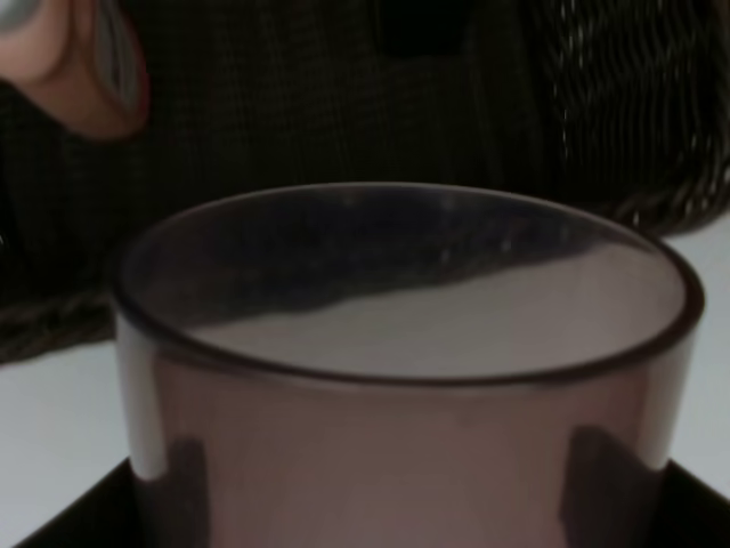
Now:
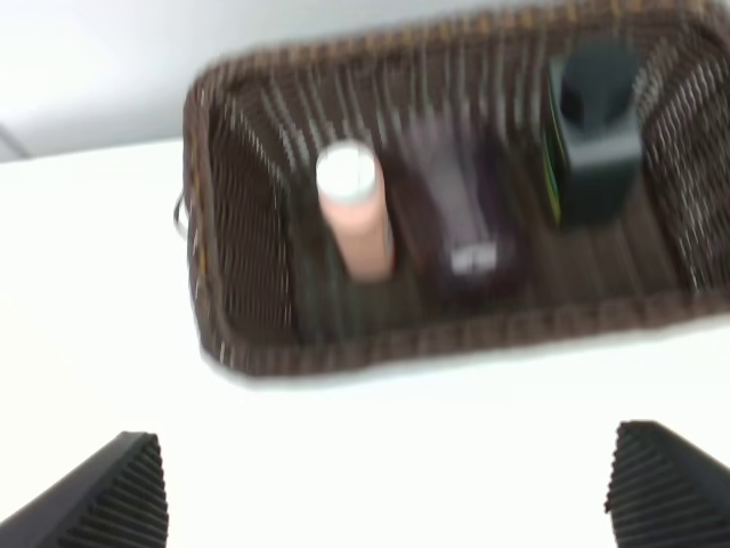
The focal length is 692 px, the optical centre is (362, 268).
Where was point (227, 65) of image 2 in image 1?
out of view
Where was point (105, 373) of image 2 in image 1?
out of view
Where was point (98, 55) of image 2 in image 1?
out of view
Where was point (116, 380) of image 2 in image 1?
out of view
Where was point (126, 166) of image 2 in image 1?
out of view
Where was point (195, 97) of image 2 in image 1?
out of view
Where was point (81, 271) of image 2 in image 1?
out of view
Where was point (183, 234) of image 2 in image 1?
out of view
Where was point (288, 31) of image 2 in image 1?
out of view
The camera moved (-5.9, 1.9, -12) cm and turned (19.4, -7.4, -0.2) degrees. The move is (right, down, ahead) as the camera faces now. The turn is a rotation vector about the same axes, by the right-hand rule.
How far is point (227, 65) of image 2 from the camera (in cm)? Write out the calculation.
Match in image 1: out of view, so can't triangulate
Depth: about 38.2 cm
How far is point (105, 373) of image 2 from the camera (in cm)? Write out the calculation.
Match in image 1: out of view, so can't triangulate
Depth: about 41.4 cm
